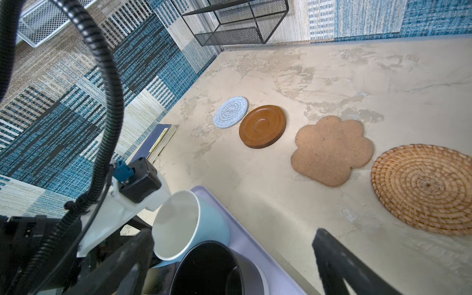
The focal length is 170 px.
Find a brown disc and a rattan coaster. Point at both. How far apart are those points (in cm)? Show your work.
Brown disc: pixel (263, 125), depth ≈ 37.9 cm
Rattan coaster: pixel (420, 175), depth ≈ 20.8 cm
Gap across the image ≈ 18.5 cm
Depth gap = 37.9 - 20.8 = 17.1 cm
Straight-line distance = sqrt(gap across the image^2 + depth gap^2) = sqrt(18.5^2 + 17.1^2) = 25.2 cm
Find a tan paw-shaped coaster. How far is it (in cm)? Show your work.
Location: (333, 150)
Edges: (325, 185), (339, 118)
Size in pixels = sqrt((339 - 325)^2 + (185 - 118)^2) = 68 px
Real size ≈ 11.9 cm
Depth = focal length * real size / size in pixels = 170 * 11.9 / 68 = 29.8 cm
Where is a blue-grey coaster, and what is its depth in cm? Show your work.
Location: (230, 114)
Edges: (217, 126), (245, 98)
Size in pixels = sqrt((245 - 217)^2 + (126 - 98)^2) = 40 px
Real size ≈ 10.7 cm
Depth = focal length * real size / size in pixels = 170 * 10.7 / 40 = 45.5 cm
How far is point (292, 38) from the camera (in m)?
0.525
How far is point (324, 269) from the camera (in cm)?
8.5
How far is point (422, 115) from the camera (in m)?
0.245
